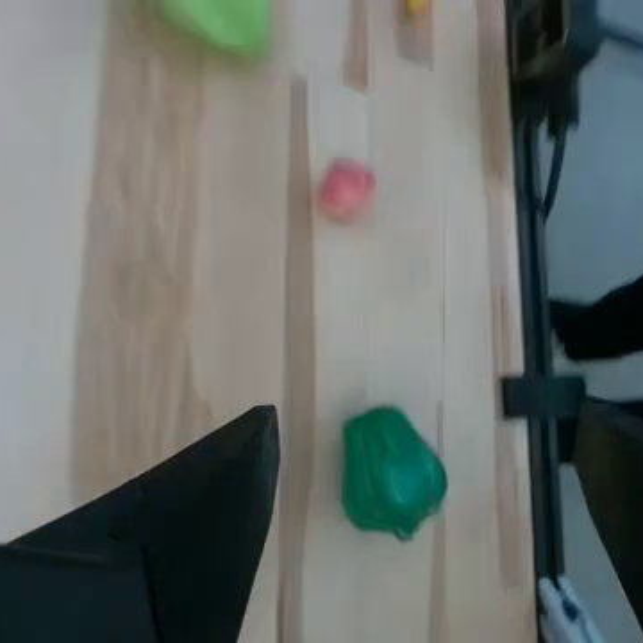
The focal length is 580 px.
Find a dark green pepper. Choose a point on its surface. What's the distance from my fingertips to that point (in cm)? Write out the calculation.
Where the fingertips would meet: at (423, 428), depth ≈ 11.0 cm
Dark green pepper: at (393, 490), depth ≈ 24.5 cm
Ahead = object depth − fingertip depth = 24.5 − 11.0 = 13.5 cm
Right of the fingertips ≈ 0.0 cm
Down from the fingertips ≈ 5.0 cm
Straight-line distance = √(ahead² + right² + down²) = √(13.5² + 0.0² + 5.0²) = 14.4 cm
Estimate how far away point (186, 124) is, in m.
0.279
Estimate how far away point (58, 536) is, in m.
0.060
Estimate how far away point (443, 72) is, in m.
0.348
